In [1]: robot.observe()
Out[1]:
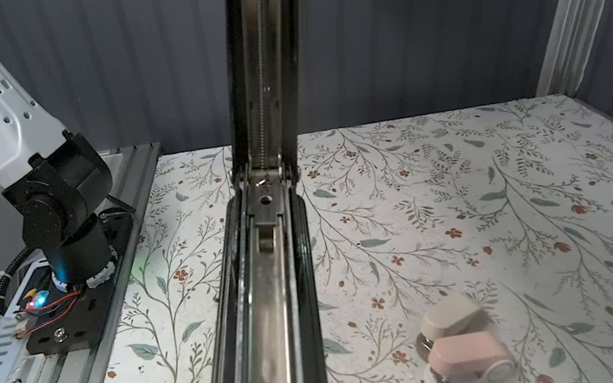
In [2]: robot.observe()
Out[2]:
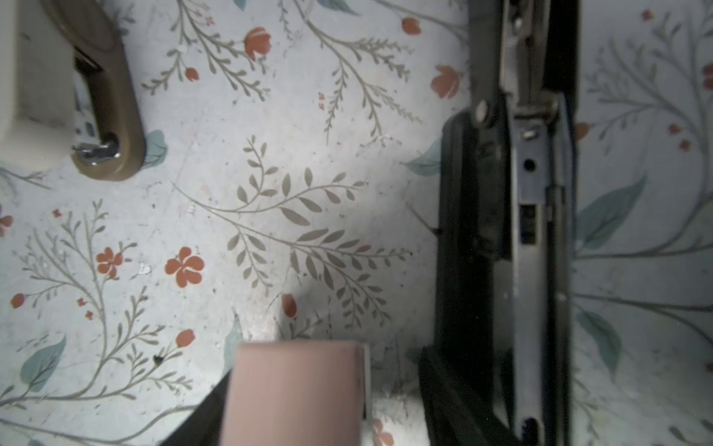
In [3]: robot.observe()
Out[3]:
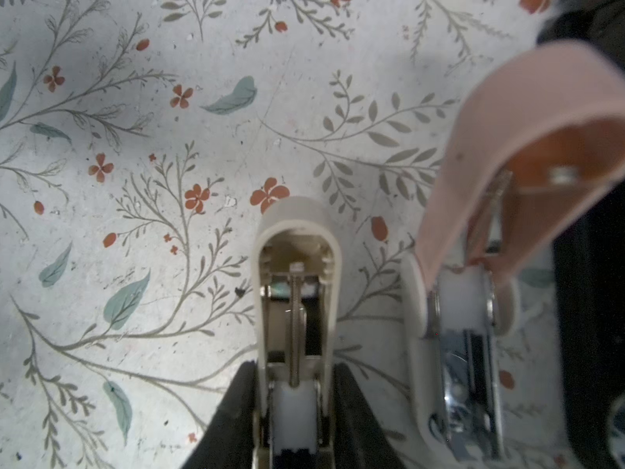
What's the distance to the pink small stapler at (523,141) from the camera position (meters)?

Close to 0.040 m.

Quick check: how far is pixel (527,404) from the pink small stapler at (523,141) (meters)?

It's about 0.100 m.

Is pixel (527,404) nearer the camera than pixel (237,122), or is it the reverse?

pixel (527,404)

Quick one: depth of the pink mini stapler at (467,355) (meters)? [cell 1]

0.319 m or so.

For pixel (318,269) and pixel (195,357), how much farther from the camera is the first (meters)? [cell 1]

Pixel (318,269) is farther by 0.083 m.

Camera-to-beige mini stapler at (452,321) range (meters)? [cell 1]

Looks like 0.342 m.

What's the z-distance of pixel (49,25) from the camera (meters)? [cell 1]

Approximately 0.596 m.

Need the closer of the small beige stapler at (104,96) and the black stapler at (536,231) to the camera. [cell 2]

It's the black stapler.

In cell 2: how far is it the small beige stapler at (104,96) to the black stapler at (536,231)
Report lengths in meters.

Around 0.158 m, point to point.

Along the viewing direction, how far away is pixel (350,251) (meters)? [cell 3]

Looks like 0.110 m.

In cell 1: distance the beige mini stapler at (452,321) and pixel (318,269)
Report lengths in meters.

roughly 0.153 m

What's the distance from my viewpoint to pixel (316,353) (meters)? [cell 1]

Somewhere near 0.085 m.

